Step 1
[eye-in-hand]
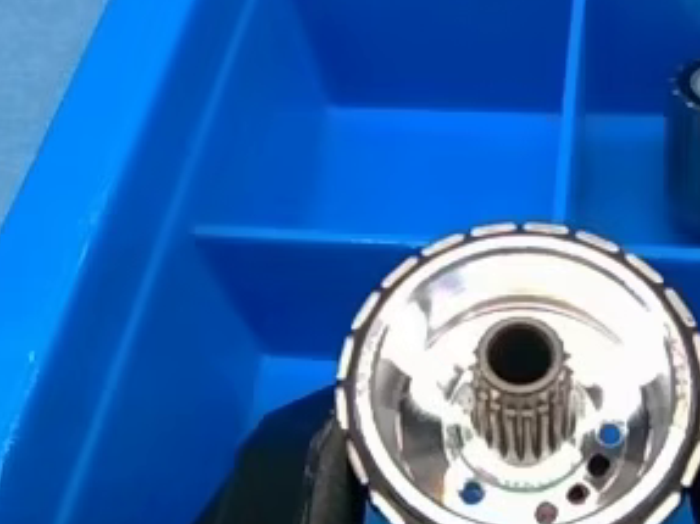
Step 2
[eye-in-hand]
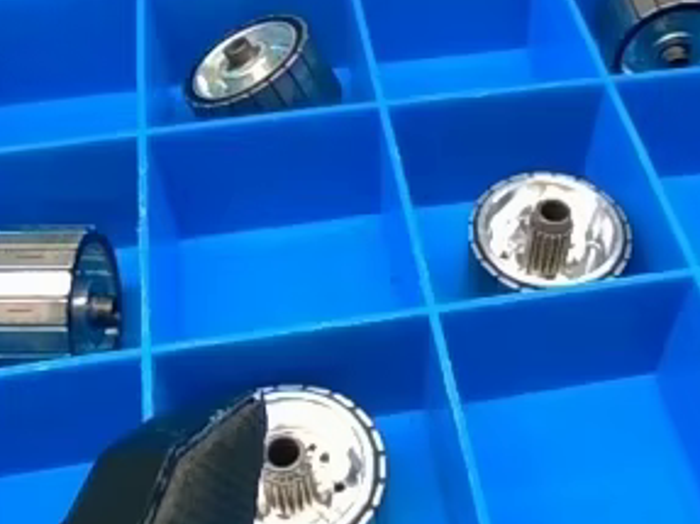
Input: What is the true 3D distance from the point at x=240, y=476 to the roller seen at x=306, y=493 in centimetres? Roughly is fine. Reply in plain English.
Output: Between the point at x=240, y=476 and the roller seen at x=306, y=493, the distance is 7cm.
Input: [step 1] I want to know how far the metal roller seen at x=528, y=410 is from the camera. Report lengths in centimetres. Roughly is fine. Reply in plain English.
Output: The metal roller seen at x=528, y=410 lies at roughly 9cm from the camera.
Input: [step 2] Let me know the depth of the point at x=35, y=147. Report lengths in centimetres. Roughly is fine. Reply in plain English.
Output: From the look of it, the point at x=35, y=147 is 21cm from the camera.
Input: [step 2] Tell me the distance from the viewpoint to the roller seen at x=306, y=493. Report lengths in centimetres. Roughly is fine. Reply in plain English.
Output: The distance between the lens and the roller seen at x=306, y=493 is 17cm.
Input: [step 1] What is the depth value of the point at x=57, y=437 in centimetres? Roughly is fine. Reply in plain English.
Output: Along the camera's viewing axis, the point at x=57, y=437 is 11cm out.
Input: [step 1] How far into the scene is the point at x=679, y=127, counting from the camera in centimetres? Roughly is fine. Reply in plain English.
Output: The distance from the camera to the point at x=679, y=127 comes out to 15cm.
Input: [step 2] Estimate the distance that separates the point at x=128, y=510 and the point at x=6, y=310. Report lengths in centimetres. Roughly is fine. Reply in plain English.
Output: Measured point to point, the point at x=128, y=510 and the point at x=6, y=310 are 12cm apart.
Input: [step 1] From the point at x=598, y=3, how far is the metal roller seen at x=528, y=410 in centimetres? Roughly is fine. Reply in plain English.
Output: As the crow flies, the point at x=598, y=3 to the metal roller seen at x=528, y=410 is 10cm.
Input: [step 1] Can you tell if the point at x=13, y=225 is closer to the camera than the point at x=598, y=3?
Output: Yep.
